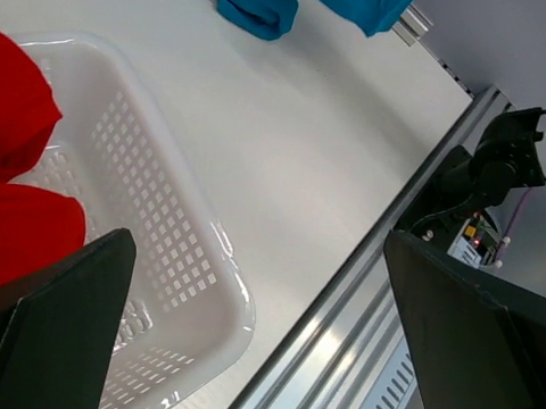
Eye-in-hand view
From where this photo was taken, how far away is pixel (87, 180)?
(1) 38 cm
(2) 23 cm
=> 1
From the camera's point of view, is pixel (7, 408) or the white basket @ (167, 248) farther away?
(1) the white basket @ (167, 248)
(2) pixel (7, 408)
=> 1
How long would a straight line from the white basket @ (167, 248) to pixel (399, 105) be?
(1) 137 cm
(2) 77 cm
(3) 43 cm
(4) 244 cm
=> 3
Which lies at the greater depth: pixel (412, 387) or pixel (399, 105)?
(1) pixel (412, 387)
(2) pixel (399, 105)
=> 2
How far is it from pixel (288, 330) over to pixel (7, 408)?
(1) 36 cm
(2) 52 cm
=> 1
quick check: pixel (288, 330) or pixel (13, 243) closer to cam?
(1) pixel (288, 330)
(2) pixel (13, 243)
=> 2
distance from pixel (87, 180) to pixel (266, 398)?
(1) 17 cm
(2) 25 cm
=> 2
